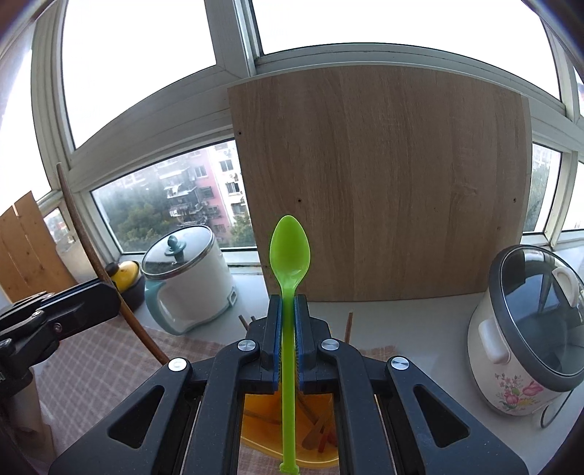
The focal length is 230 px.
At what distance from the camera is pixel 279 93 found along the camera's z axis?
27.8 centimetres

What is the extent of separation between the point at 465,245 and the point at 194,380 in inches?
17.09

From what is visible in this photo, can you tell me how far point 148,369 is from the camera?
1.105 ft

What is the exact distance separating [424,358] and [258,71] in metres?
0.571

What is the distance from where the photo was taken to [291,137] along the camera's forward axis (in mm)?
307

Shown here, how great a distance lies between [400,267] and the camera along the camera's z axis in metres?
0.364

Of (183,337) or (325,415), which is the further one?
(183,337)

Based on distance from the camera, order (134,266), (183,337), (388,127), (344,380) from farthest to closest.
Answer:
(134,266), (183,337), (388,127), (344,380)

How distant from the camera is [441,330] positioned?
0.314m

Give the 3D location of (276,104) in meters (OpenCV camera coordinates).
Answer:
(-0.018, -0.205, 0.287)

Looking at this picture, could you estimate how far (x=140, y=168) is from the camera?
47.8cm

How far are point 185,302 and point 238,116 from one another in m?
0.338

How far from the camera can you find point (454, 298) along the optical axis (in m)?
0.358

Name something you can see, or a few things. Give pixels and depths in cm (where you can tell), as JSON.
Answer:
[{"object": "yellow bin", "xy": [256, 444]}, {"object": "green spoon", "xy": [289, 256], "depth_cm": 13.1}]

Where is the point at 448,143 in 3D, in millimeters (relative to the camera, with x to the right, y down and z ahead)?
(243, -150, 251)

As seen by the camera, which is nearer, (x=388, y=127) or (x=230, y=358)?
(x=230, y=358)

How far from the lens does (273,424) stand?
234mm

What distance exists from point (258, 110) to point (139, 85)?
33.4cm
